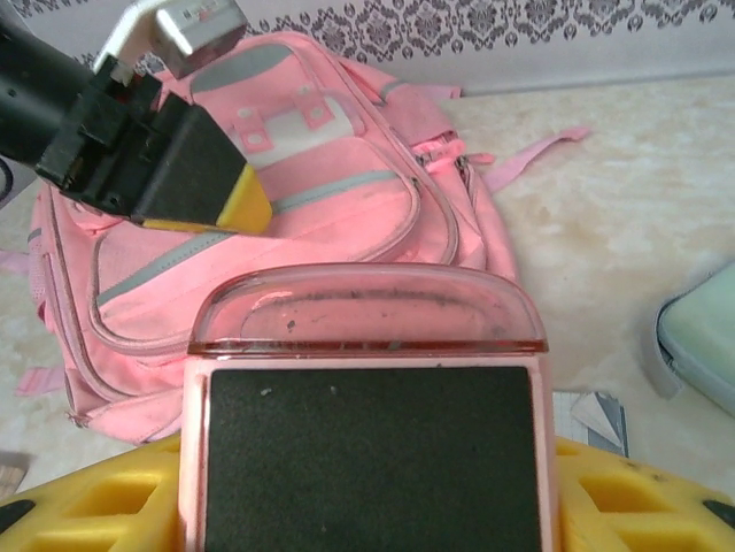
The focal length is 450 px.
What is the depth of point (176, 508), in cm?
6.3
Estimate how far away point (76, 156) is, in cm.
18.3
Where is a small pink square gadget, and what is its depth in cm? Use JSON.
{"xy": [369, 411], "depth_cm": 6.2}
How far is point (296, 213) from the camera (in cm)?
28.5
